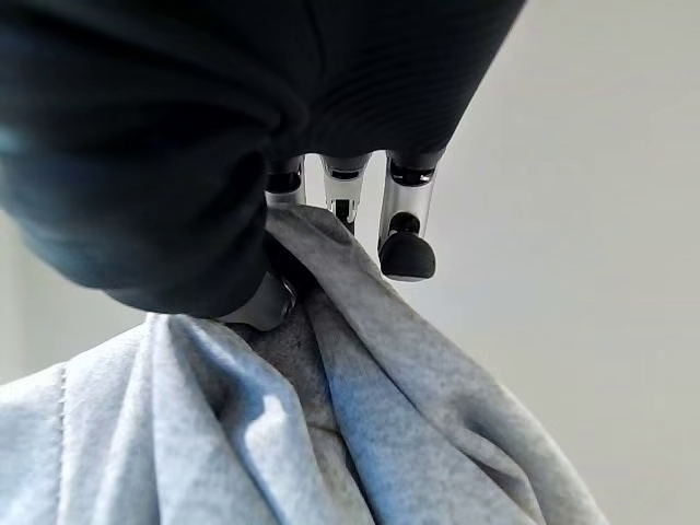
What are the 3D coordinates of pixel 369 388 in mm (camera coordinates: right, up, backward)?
(8, -26, -80)

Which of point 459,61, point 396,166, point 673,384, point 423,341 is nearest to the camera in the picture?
point 459,61

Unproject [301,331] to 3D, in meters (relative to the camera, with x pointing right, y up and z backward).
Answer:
(-0.009, -0.015, -0.096)

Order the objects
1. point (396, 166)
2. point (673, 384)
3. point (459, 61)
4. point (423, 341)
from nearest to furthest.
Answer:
point (459, 61) < point (423, 341) < point (396, 166) < point (673, 384)

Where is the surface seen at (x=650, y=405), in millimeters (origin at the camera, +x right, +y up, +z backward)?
(307, -123, -333)

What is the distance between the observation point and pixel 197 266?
0.067 metres

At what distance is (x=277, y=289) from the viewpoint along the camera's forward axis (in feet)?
0.301

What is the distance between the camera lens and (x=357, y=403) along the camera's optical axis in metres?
0.079

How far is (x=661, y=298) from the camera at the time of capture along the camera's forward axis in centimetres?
34.2

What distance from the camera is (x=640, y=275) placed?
0.346 meters

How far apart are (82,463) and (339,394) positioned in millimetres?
58

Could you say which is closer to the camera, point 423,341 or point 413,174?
point 423,341

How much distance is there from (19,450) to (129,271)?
5.5 cm

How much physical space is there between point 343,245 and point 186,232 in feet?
0.154

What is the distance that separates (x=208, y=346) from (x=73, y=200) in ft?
0.147

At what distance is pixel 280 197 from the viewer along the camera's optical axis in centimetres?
11.6

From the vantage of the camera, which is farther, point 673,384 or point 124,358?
point 673,384

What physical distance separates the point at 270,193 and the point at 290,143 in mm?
32

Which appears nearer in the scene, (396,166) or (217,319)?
(217,319)

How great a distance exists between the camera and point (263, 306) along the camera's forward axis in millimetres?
90

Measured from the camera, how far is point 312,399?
83 millimetres

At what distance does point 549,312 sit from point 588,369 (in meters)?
0.068

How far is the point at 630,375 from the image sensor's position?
1.128 ft
